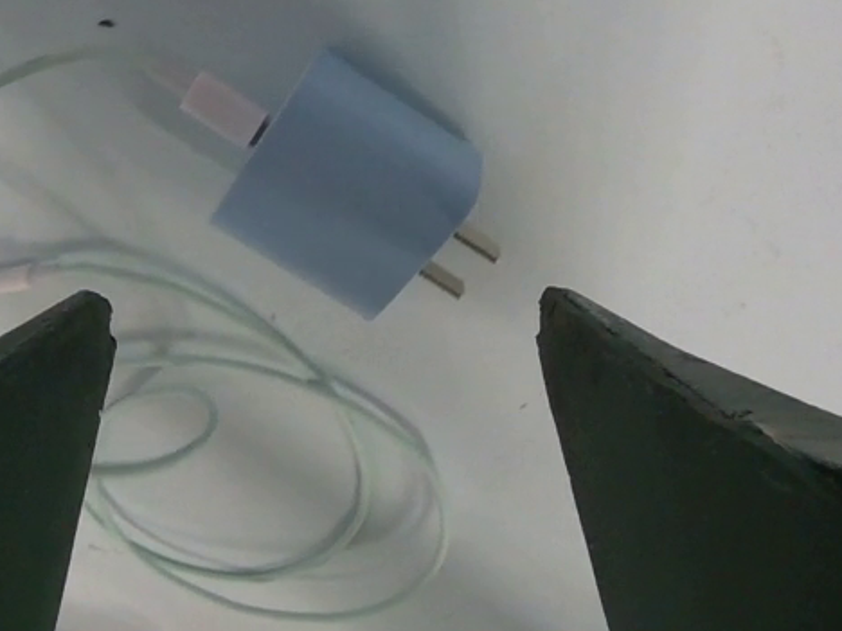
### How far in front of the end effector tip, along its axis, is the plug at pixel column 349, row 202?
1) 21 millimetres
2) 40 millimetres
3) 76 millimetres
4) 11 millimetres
1

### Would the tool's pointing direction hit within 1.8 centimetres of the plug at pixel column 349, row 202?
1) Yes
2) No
1

